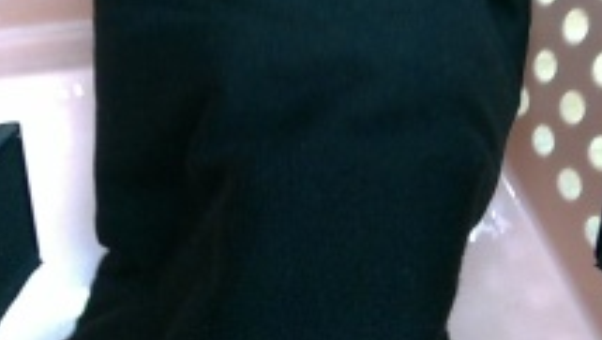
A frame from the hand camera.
- depth of the surface at (569, 226)
- 17.6cm
- Find the folded black cloth and give the pixel.
- (305, 155)
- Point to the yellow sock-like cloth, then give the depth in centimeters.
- not in frame
